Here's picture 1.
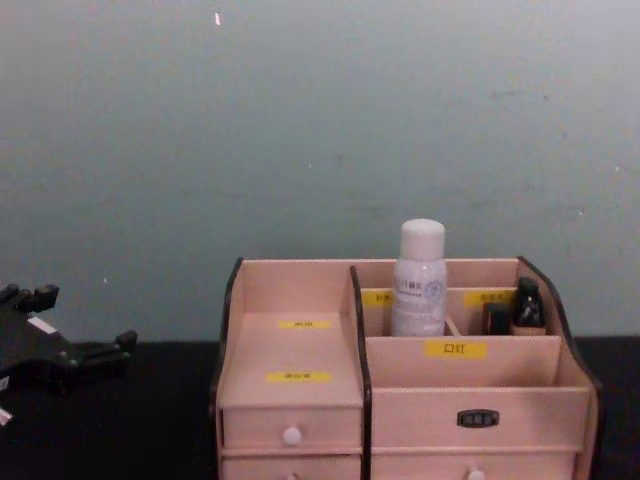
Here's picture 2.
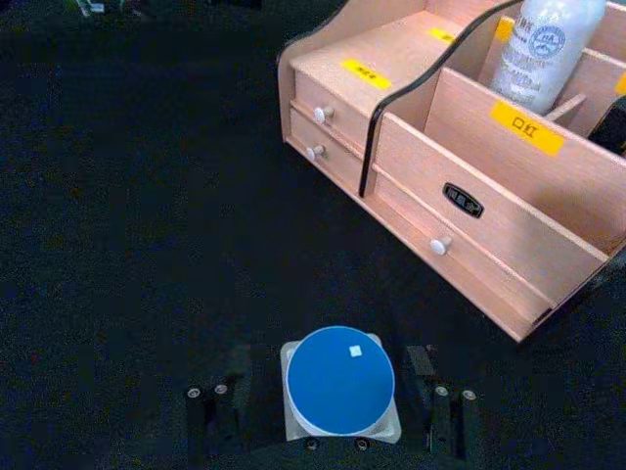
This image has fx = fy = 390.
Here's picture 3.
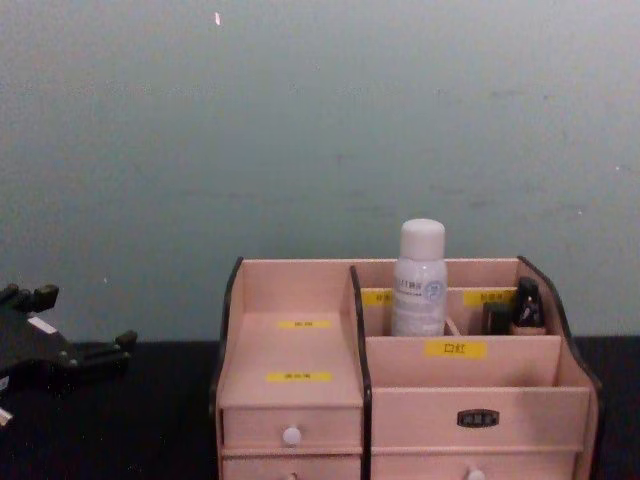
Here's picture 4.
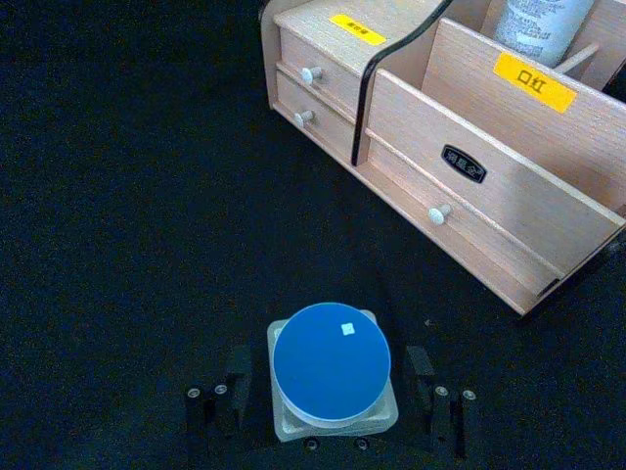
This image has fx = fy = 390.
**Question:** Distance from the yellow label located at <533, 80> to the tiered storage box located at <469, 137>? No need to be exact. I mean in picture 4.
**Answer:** 6 centimetres

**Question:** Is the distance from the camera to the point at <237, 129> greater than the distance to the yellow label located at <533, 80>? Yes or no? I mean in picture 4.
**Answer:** Yes

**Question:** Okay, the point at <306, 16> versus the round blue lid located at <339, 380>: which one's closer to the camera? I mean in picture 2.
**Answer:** The round blue lid located at <339, 380>

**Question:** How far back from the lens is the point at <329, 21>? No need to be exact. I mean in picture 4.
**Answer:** 29 centimetres

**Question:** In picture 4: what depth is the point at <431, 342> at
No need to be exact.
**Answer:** 24 centimetres

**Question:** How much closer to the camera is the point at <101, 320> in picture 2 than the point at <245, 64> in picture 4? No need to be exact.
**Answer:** 13 centimetres

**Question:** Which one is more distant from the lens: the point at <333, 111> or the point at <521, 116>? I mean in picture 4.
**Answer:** The point at <333, 111>

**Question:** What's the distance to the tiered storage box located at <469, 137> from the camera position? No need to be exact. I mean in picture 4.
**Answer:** 21 centimetres

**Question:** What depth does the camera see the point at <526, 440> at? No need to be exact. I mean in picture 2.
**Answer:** 22 centimetres

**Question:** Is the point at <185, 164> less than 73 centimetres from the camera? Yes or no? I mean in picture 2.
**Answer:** Yes

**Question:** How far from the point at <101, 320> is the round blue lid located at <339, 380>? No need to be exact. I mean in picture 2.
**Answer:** 18 centimetres

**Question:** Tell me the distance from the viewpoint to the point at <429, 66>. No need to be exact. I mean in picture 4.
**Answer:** 28 centimetres

